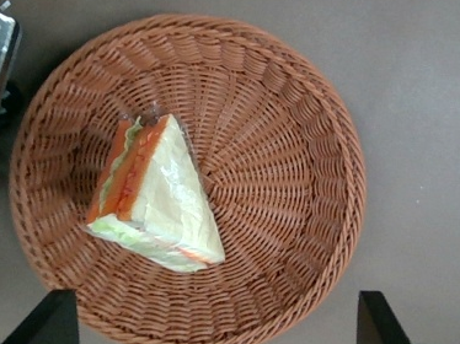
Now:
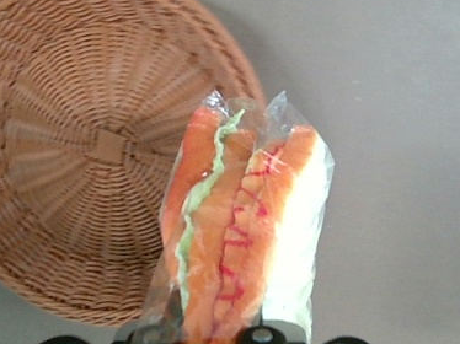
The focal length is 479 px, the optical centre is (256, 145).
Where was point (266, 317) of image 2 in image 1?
moved
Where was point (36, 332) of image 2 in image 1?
hidden
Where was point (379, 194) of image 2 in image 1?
[406, 281]
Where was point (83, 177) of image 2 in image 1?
hidden
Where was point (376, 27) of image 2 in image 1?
[452, 149]
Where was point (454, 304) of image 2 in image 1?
out of view
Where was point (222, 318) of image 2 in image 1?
moved
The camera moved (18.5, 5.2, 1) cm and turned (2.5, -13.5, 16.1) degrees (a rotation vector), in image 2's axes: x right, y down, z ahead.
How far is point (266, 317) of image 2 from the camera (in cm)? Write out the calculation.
Same point in image 1: it moved, so can't triangulate
Depth by eye ~ 12.4 cm
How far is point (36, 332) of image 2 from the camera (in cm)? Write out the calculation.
Same point in image 1: hidden, so can't triangulate
Depth by eye ~ 48.0 cm
